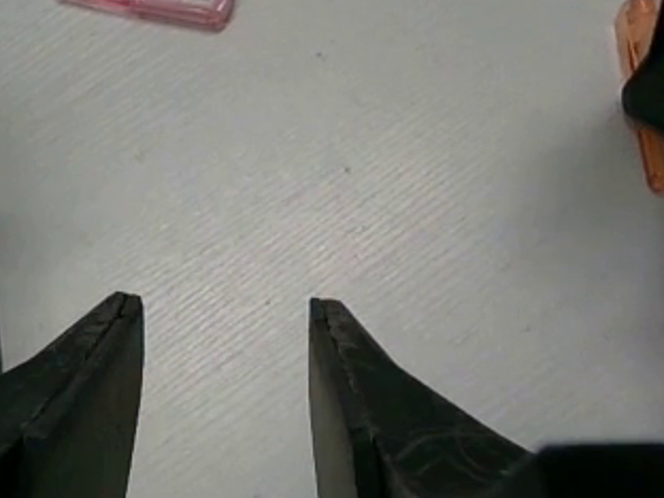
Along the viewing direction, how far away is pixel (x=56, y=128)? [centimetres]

approx. 35.9 cm

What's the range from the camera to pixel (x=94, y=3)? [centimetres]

approx. 36.5 cm

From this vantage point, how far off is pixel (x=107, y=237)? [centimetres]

approx. 34.9 cm

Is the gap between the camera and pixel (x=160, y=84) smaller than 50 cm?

yes

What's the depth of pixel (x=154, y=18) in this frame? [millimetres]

approx. 368 mm

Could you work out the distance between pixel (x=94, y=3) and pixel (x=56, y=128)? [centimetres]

approx. 6.0 cm

